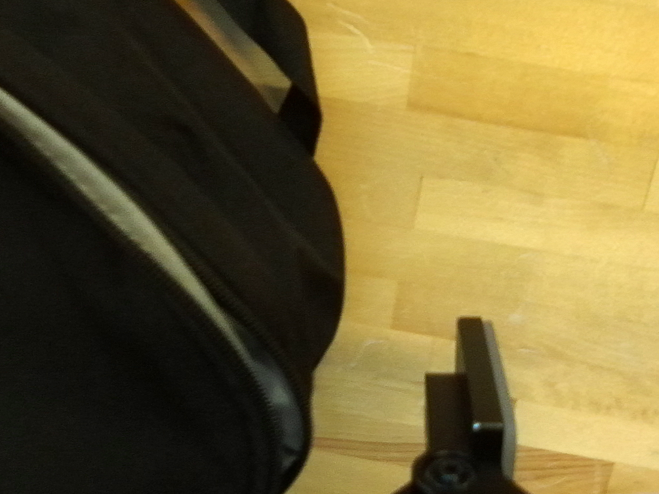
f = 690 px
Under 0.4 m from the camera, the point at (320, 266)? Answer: yes
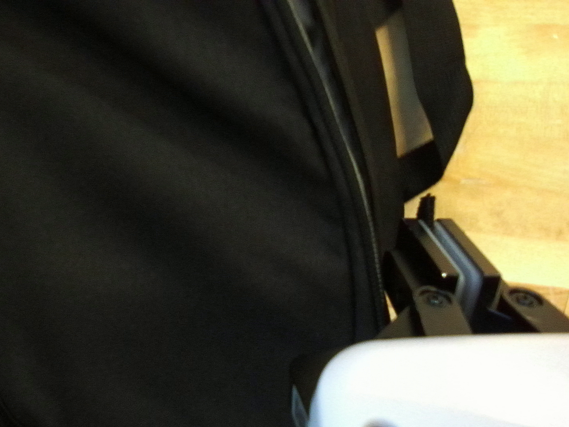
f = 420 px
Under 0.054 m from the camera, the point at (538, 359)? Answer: no
